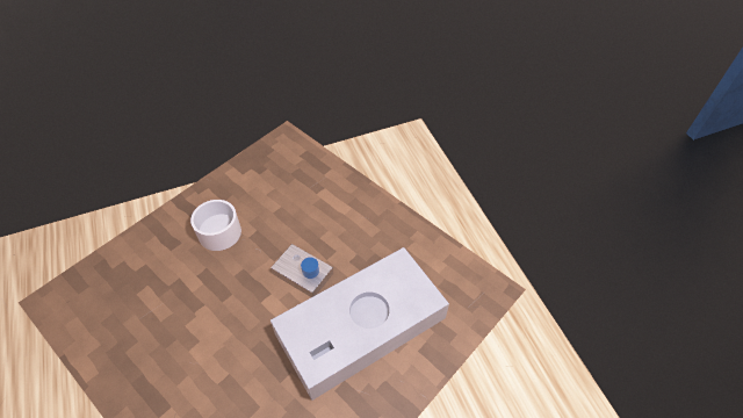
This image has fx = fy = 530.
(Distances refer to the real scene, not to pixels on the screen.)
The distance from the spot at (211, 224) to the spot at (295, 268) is 13 cm.
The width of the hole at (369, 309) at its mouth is 4 cm.
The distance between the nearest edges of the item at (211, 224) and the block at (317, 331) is 13 cm.
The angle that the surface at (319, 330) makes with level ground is 0 deg.
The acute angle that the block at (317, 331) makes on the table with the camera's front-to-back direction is 58 deg.
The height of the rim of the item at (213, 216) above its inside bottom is 3 cm.
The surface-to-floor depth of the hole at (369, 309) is 1 cm.
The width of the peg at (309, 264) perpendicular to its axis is 2 cm.
